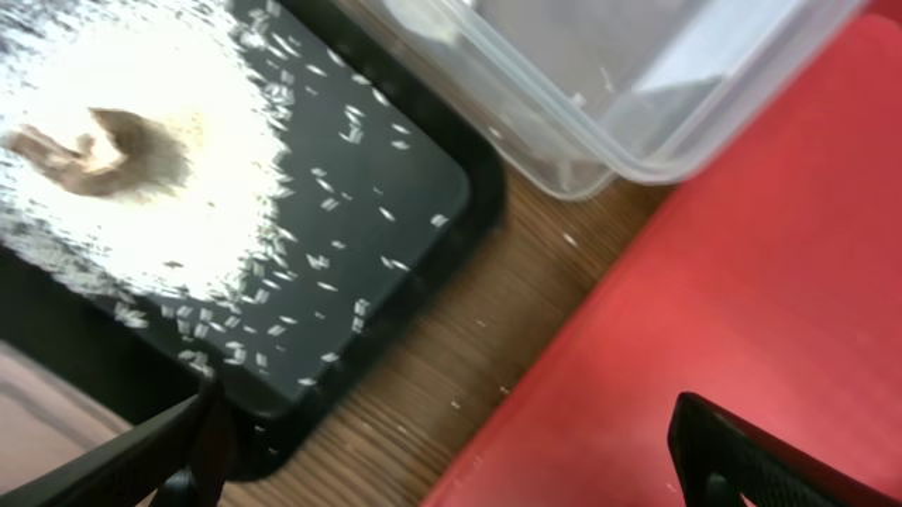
Query: The black tray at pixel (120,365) right of the gripper? Return a boolean.
Result: False
Query: How far past the fingertips, in the pointing direction, is the black tray?
Result: Around 9.4 centimetres to go.
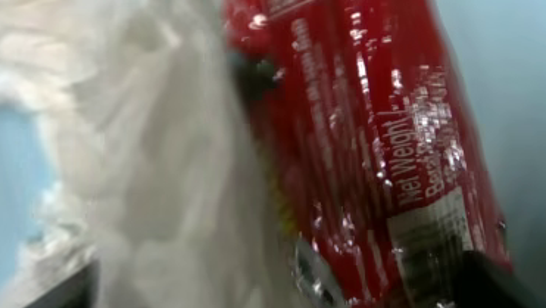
Query: The red snack wrapper right of the gripper? Return a boolean.
Result: True
